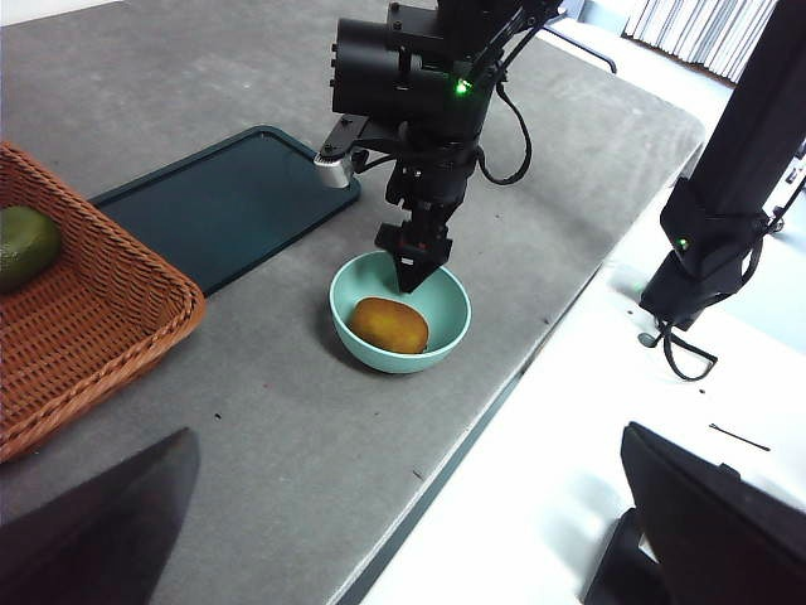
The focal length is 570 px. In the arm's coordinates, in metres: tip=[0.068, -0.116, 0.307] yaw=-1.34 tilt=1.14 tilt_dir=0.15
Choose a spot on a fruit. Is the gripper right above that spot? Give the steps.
Fruit: at (388, 323)
Where the gripper would land: below the picture
Offset right in the picture ≈ 0.019 m
Offset up in the picture ≈ 0.259 m
Picture right, in the arm's axes = (cos(yaw), sin(yaw)) = (cos(-1.34), sin(-1.34)) = (0.229, -0.973)
Picture up, in the arm's axes = (-sin(yaw), cos(yaw)) = (0.973, 0.229)
Move = offset right × picture right + offset up × picture up = 0.019 × (0.229, -0.973) + 0.259 × (0.973, 0.229) = (0.256, 0.041) m
Goal = tip + move = (0.068, -0.116) + (0.256, 0.041) = (0.324, -0.075) m
Length of the move = √(0.256² + 0.041²) = 0.259 m
Lined up (within 0.02 m)? 0.259 ≥ 0.02, so no
